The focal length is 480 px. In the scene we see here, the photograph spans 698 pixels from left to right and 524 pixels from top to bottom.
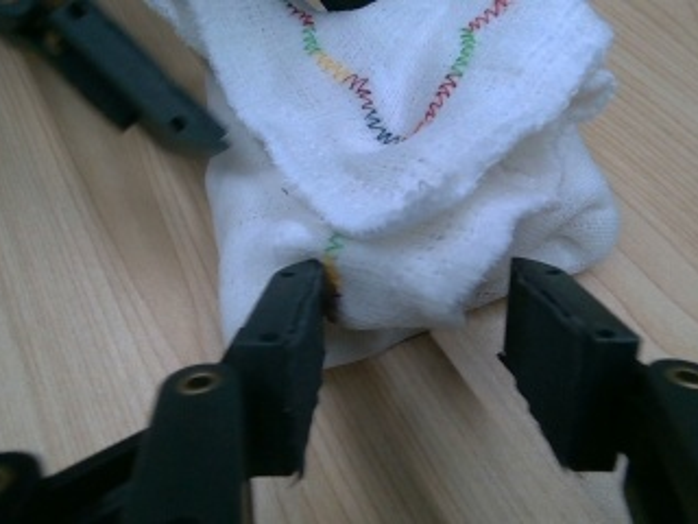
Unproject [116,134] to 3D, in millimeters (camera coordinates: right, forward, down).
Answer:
(-78, 164, -43)

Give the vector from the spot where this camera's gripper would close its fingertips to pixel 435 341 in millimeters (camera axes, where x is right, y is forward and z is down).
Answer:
(8, 15, 15)

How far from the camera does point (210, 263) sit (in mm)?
140

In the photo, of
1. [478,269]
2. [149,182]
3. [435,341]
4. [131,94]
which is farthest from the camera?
[149,182]

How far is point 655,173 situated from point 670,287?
0.138ft

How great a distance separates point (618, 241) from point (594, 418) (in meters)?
0.089

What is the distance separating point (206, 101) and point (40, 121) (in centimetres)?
5.6

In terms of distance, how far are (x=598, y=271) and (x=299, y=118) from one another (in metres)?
0.095

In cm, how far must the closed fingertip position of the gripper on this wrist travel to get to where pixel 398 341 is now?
2.1

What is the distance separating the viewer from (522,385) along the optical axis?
87 mm

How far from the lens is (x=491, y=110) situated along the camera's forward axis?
3.78 inches

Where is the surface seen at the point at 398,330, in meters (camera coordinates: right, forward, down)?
(0.013, 0.125, 0.018)

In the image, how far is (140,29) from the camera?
0.615 feet

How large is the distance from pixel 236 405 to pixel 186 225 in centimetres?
9.6

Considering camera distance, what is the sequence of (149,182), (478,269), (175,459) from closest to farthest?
(175,459)
(478,269)
(149,182)

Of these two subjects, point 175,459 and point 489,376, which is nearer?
point 175,459

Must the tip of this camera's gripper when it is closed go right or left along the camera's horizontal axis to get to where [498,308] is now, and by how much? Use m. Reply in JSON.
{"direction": "right", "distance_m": 0.026}

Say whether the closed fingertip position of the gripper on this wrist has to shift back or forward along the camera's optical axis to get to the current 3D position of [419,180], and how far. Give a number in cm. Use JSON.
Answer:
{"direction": "back", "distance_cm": 1.7}

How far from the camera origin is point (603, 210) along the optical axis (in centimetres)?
10.7

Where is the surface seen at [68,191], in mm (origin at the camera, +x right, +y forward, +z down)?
(-87, 153, -22)

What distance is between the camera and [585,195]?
0.322ft

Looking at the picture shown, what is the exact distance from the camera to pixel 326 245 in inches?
3.73

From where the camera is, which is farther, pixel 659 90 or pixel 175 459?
pixel 659 90

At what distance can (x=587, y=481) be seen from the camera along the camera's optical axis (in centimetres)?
10.9

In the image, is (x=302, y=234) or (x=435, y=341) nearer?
(x=302, y=234)

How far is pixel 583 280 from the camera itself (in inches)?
5.26
